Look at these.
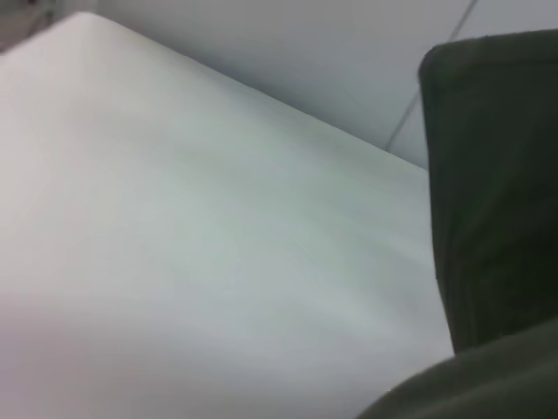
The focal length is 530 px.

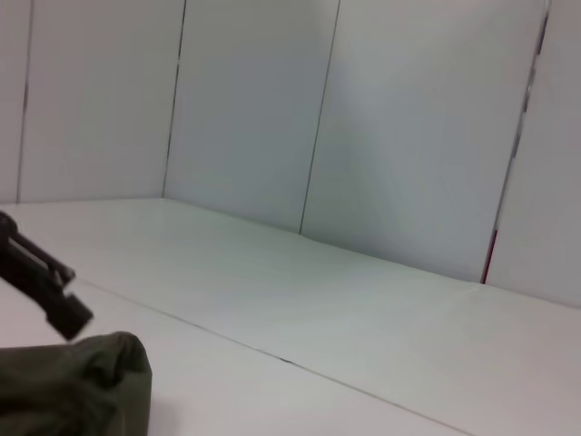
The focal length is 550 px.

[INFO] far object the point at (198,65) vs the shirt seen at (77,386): the point at (198,65)
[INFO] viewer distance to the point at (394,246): 110.2 cm
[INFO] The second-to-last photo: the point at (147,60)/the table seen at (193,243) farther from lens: the point at (147,60)
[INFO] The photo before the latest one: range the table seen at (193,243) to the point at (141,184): 6.2 cm
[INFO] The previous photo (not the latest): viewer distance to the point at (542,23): 61.3 cm
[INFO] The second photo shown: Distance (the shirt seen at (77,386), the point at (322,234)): 80.5 cm
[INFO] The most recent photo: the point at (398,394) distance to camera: 51.4 cm
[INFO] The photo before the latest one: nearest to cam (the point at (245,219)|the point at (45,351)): the point at (45,351)
